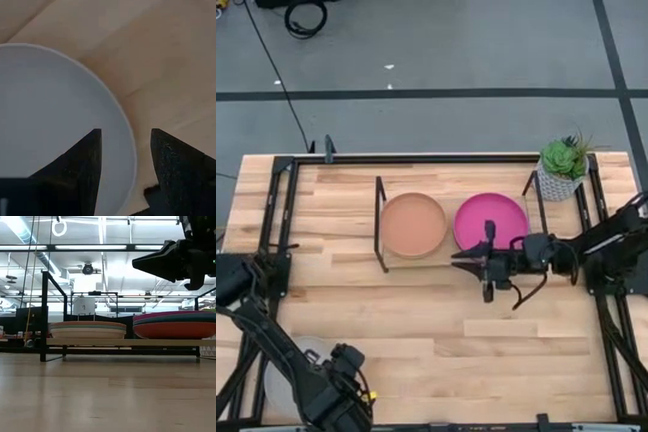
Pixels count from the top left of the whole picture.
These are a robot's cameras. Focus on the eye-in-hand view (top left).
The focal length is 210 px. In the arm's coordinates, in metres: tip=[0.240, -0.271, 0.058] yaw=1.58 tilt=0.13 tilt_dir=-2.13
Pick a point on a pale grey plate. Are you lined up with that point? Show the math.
Pale grey plate: at (25, 126)
Spot straight below the gripper: (131, 100)
Gap right in the picture ~ -0.103 m
Gap up in the picture ~ -0.030 m
Picture right, in the arm's axes = (cos(yaw), sin(yaw)) = (cos(1.58), sin(1.58)) = (-0.009, 1.000)
Picture up, in the arm's axes = (-sin(yaw), cos(yaw)) = (-1.000, -0.009)
Move = gap right * picture right + gap up * picture up = -0.103 * (-0.009, 1.000) + (-0.030) * (-1.000, -0.009) = (0.031, -0.103) m
Goal = tip + move = (0.240, -0.271) + (0.031, -0.103) = (0.271, -0.374) m
Length of the move = sqrt(0.031**2 + (-0.103)**2) = 0.108 m
Lined up (within 0.02 m)? 0.108 >= 0.02, so no
